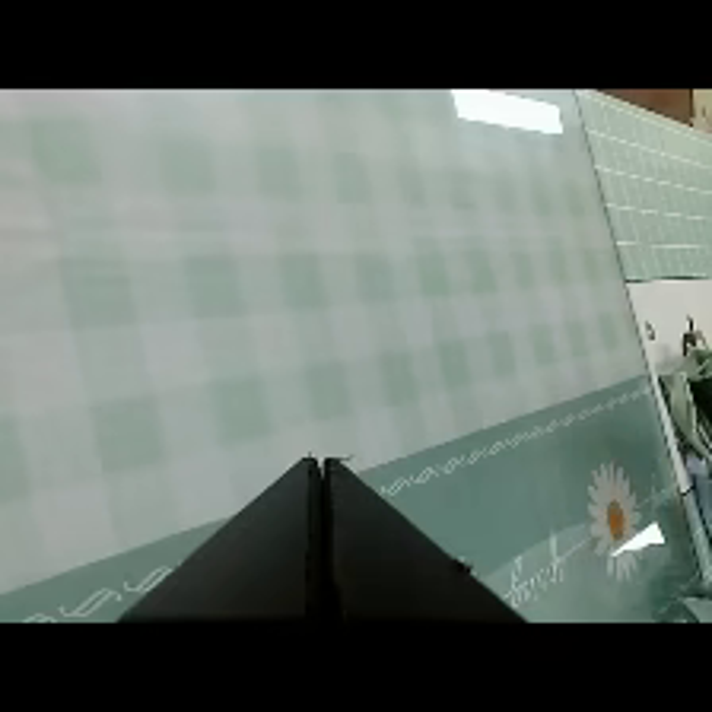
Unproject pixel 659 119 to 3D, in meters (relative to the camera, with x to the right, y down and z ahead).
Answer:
(0.487, -0.371, 1.135)

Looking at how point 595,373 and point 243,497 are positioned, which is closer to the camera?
point 243,497

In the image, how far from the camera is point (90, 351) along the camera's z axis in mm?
393

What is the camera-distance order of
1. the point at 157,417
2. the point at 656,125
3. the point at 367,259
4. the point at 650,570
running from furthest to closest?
the point at 656,125 → the point at 650,570 → the point at 367,259 → the point at 157,417

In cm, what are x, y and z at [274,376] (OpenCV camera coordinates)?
(-3.6, 0.5, 47.9)

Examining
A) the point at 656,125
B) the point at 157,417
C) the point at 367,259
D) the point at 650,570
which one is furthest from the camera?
the point at 656,125

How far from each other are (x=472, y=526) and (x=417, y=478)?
0.071 meters

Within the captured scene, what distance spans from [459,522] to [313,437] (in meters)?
0.158

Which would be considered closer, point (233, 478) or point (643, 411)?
point (233, 478)

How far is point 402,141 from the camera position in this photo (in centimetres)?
64.0

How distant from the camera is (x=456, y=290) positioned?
64.6 centimetres

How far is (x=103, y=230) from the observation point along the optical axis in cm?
41.5

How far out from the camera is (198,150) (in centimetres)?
47.6

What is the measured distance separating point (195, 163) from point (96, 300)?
0.398ft

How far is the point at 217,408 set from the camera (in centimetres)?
44.2

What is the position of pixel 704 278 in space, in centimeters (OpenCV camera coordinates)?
(54.8, -13.3, 112.4)

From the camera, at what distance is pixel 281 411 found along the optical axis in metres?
0.476

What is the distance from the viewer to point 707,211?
120.3 centimetres

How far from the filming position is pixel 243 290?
0.476 meters

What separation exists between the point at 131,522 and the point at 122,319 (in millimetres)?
108

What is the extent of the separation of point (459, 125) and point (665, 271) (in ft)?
1.498

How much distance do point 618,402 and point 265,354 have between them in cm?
49.3
